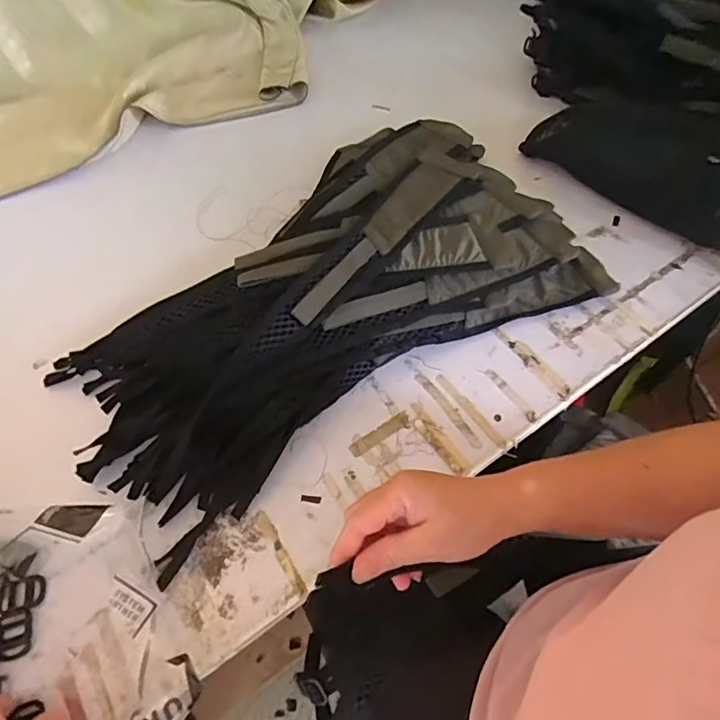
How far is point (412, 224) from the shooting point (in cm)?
57.1

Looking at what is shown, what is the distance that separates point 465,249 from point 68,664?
531 millimetres

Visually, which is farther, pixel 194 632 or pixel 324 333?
pixel 324 333

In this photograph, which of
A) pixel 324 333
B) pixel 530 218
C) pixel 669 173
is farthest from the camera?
pixel 669 173

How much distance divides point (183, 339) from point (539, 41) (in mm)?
707

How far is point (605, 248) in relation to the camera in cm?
64.4

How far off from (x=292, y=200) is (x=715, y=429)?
21.42 inches

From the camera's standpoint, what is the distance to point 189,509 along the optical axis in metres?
0.48

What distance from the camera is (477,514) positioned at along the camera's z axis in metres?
0.34

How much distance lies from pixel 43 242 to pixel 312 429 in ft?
1.47

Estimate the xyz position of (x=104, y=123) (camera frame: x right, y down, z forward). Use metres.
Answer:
(-0.364, -0.339, 0.736)

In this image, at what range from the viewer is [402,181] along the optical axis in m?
0.60

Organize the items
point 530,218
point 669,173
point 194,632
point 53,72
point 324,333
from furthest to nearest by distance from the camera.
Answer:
point 53,72 > point 669,173 > point 530,218 > point 324,333 > point 194,632

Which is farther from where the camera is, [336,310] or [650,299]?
[650,299]

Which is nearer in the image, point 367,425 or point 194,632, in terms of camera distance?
point 194,632

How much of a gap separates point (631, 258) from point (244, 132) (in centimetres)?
56.5

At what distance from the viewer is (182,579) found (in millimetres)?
457

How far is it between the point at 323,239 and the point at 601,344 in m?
0.33

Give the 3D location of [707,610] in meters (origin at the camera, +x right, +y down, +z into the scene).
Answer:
(0.165, 0.119, 0.237)

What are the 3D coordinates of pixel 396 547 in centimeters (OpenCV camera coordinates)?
(2.5, 12.7, 34.6)

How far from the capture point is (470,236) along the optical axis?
1.869ft

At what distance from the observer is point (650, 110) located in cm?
70.5

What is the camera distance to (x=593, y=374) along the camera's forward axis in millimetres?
533
